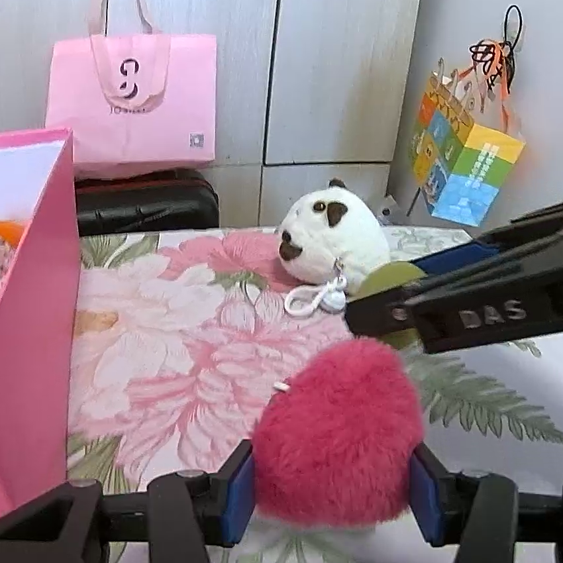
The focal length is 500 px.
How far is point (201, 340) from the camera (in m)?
0.305
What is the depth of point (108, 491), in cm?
20.5
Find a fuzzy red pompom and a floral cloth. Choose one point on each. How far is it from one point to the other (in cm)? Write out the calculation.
Fuzzy red pompom: pixel (335, 440), depth ≈ 12.9 cm
Floral cloth: pixel (184, 344), depth ≈ 29.9 cm
Offset across the image ≈ 9.4 cm
Depth offset = 29.9 - 12.9 = 17.0 cm
Straight-line distance = sqrt(offset across the image^2 + depth offset^2) = sqrt(9.4^2 + 17.0^2) = 19.4 cm
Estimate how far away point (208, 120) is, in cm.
81.3
